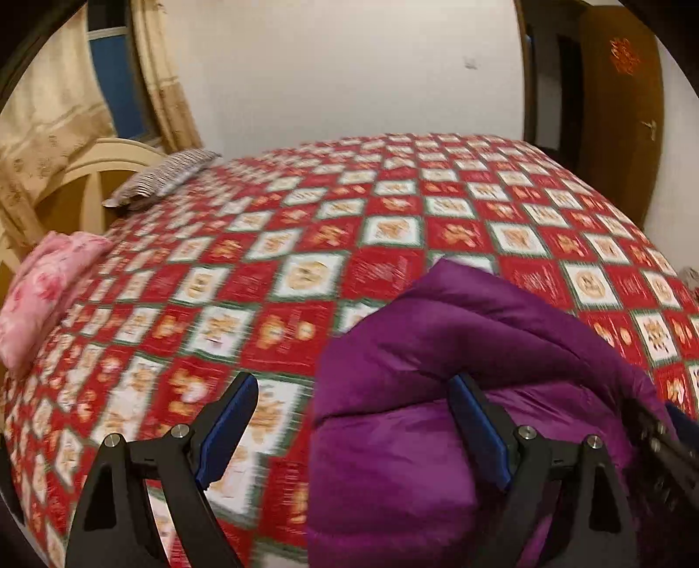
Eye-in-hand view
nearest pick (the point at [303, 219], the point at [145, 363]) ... the point at [145, 363]
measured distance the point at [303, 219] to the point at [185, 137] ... 157.8 centimeters
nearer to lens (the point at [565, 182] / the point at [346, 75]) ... the point at [565, 182]
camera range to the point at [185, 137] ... 126.7 centimeters
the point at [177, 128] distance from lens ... 118.6 centimeters
